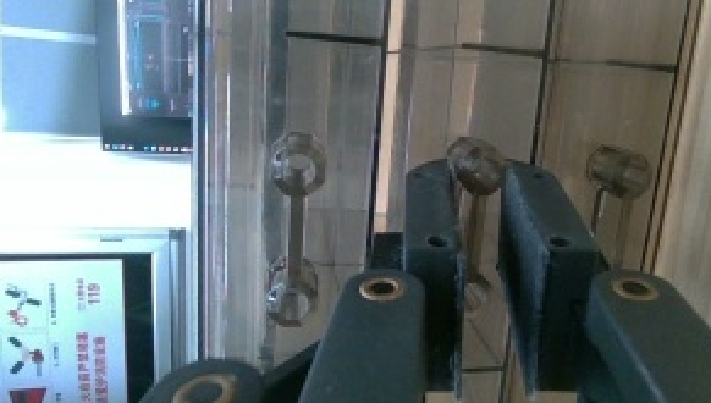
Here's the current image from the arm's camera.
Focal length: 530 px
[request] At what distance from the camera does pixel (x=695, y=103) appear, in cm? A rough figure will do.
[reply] About 11cm from the camera.
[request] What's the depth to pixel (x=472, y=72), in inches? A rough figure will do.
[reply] Roughly 4in.
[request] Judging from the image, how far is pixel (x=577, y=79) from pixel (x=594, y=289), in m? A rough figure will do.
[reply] Roughly 0.06m in a straight line.
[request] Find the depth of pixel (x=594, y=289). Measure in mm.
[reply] Roughly 68mm.
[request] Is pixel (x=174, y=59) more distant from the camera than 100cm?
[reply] Yes
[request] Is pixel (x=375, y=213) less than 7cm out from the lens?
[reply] No
